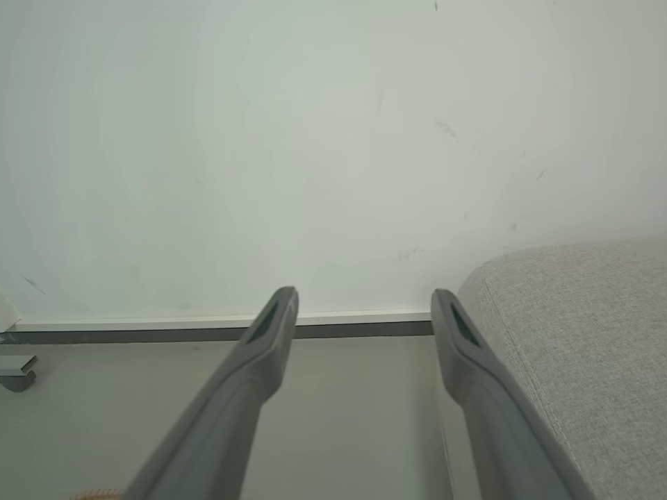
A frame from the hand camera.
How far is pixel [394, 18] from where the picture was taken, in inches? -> 19.0 in
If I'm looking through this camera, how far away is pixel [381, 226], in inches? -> 24.8 in
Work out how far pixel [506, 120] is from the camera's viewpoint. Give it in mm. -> 517 mm
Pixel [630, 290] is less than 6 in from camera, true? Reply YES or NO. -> NO
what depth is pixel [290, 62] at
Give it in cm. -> 52.8 cm
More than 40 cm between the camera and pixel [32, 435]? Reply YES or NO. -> YES
